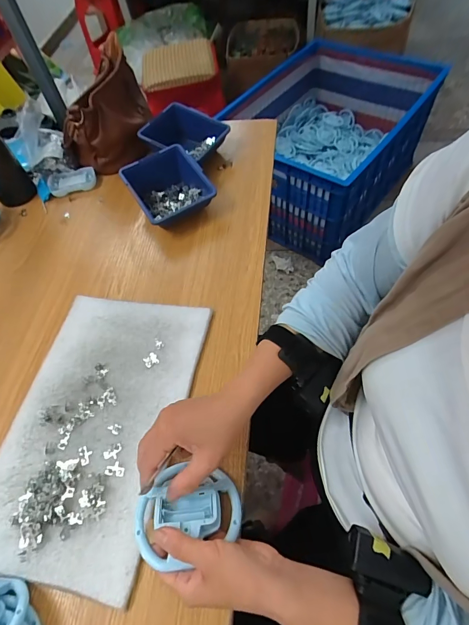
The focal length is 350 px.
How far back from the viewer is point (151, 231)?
60.0cm

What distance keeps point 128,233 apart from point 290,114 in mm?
1237

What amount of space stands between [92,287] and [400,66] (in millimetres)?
1555

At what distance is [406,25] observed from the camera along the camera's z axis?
4.896 feet

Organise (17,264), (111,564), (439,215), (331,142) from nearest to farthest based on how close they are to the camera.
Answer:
(439,215) < (111,564) < (17,264) < (331,142)

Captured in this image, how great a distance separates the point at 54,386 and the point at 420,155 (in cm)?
182.9

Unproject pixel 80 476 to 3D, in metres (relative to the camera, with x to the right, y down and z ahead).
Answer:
(-0.175, 0.186, 0.394)

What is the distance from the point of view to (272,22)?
157.2 centimetres

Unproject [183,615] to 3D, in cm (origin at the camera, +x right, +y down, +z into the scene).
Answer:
(-4.7, 28.3, 32.5)

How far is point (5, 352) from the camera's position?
19.93 inches

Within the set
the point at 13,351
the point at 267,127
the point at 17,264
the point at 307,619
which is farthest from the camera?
the point at 267,127

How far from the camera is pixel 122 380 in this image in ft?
1.486

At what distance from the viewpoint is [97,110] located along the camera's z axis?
59.1 centimetres

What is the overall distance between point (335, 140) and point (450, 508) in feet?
5.223

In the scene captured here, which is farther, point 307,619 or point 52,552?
point 52,552

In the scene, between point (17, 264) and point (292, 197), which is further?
point (292, 197)

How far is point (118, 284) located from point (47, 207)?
252 millimetres

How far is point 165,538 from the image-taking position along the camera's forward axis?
0.312 metres

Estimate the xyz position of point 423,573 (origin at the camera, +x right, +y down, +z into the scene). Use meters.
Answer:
(0.161, 0.223, 0.297)

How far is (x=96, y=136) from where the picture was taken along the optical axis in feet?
2.017

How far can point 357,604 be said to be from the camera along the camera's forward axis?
0.918 ft

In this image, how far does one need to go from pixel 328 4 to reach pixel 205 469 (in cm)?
203.6

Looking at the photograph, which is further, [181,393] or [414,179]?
[181,393]
